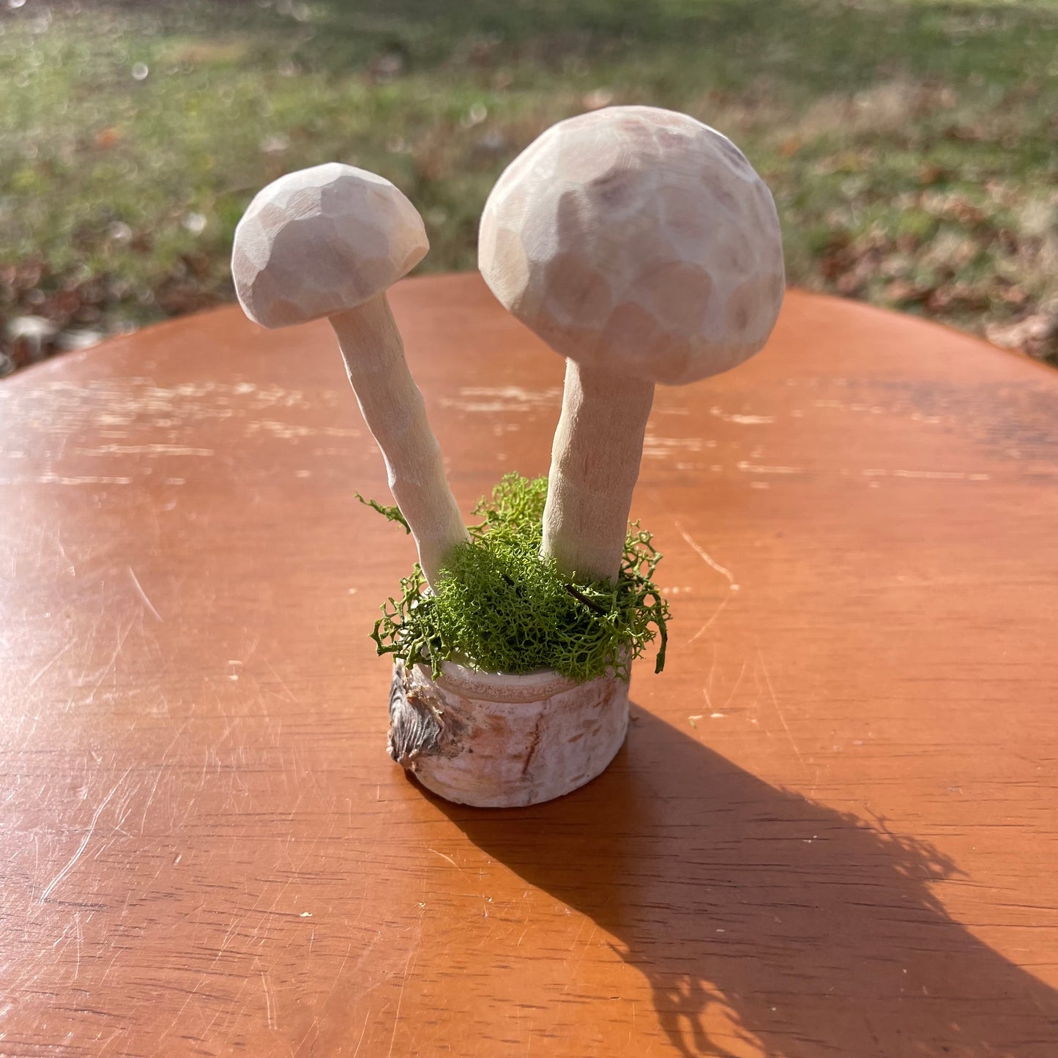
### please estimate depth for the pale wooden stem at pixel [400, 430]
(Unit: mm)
256 millimetres

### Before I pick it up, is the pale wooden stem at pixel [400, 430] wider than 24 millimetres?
nope

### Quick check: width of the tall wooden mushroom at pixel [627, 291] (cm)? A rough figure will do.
4 centimetres

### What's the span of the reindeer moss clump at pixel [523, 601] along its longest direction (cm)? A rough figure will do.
5 centimetres

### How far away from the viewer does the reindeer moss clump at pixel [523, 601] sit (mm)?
266 millimetres

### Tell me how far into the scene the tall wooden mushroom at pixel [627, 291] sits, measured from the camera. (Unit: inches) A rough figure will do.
8 inches

